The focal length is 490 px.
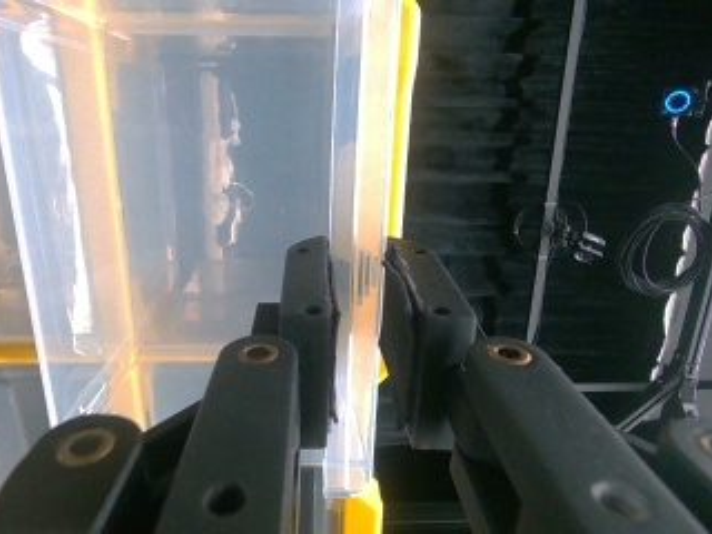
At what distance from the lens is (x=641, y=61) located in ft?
6.874

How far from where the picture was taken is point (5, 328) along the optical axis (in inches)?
6.86

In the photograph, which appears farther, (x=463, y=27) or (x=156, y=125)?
(x=463, y=27)

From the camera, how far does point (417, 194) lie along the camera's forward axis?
2.130 m

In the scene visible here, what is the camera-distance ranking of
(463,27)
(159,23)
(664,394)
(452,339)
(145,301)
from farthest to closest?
(463,27), (664,394), (145,301), (159,23), (452,339)

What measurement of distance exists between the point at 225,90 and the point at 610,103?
2.323 m

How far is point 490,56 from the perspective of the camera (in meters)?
2.055

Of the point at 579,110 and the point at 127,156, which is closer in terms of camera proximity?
the point at 127,156

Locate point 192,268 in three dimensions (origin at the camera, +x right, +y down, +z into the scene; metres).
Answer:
(-0.063, 0.000, 0.183)

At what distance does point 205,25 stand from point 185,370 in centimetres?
12.9

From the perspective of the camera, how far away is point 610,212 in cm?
216.1

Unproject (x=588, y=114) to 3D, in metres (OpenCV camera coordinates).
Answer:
(0.974, -0.643, 2.113)

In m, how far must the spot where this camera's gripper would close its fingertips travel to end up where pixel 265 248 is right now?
0.080

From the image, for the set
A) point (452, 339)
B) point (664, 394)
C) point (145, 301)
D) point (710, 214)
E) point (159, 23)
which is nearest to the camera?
point (452, 339)

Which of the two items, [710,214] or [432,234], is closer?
[710,214]

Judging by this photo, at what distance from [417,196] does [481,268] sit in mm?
436

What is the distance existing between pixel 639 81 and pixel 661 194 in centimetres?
48.8

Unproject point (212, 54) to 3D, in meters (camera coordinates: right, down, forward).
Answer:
(-0.050, -0.074, 0.164)

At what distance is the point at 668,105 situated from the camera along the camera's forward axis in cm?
139.3

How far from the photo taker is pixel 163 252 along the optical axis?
0.591ft

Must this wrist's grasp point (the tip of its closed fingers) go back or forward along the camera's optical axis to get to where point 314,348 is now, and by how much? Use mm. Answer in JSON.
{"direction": "back", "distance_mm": 32}

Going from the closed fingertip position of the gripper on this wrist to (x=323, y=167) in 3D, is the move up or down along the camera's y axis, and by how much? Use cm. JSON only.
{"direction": "up", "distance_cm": 4.3}

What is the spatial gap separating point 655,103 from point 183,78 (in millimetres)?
2436

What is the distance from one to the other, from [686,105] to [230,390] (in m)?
1.637

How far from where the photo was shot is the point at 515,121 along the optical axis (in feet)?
6.904

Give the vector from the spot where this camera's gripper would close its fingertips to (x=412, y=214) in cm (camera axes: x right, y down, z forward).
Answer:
(24.3, -23.5, 203.6)

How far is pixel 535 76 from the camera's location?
2074 mm
